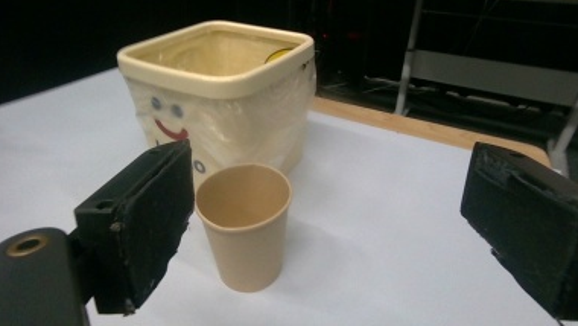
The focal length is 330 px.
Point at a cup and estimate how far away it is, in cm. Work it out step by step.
Position in the image: (244, 194)
Edge pixels: (244, 165), (244, 291)
Size in pixels = 291 - 165 = 126 px
True size ≈ 10.1 cm
Distance from the camera = focal length × true size / size in pixels = 330 × 10.1 / 126 = 26.5 cm
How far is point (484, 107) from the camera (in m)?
1.964
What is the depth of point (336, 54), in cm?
222.5
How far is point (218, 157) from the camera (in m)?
0.300
